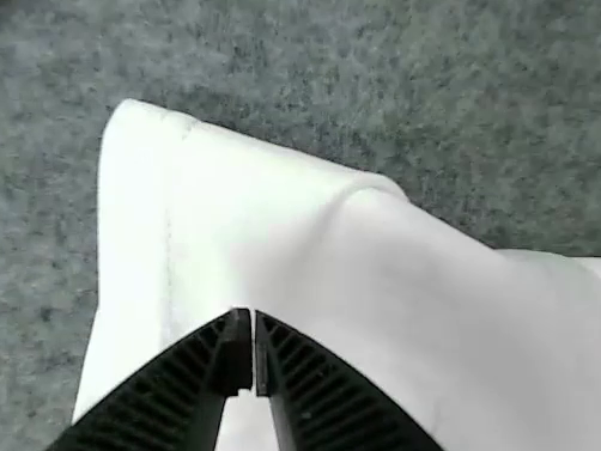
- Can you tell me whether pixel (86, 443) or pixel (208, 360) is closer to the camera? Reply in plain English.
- Looking at pixel (86, 443) and pixel (208, 360), the camera sits closer to pixel (86, 443).
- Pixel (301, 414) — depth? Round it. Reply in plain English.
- Pixel (301, 414) lies at roughly 4 inches from the camera.
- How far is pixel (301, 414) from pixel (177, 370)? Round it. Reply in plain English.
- The estimated distance from pixel (177, 370) to pixel (301, 414) is 1 inch.
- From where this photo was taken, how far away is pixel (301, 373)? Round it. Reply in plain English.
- Relative to the camera, pixel (301, 373) sits at a depth of 4 inches.
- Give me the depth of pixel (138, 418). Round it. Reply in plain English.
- The camera sees pixel (138, 418) at a depth of 4 inches.
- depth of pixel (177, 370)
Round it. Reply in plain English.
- The distance from the camera to pixel (177, 370) is 4 inches.
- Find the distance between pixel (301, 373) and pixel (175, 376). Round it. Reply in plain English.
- The actual distance between pixel (301, 373) and pixel (175, 376) is close to 1 inch.
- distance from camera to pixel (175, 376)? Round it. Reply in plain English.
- In this image, the depth of pixel (175, 376) is roughly 4 inches.
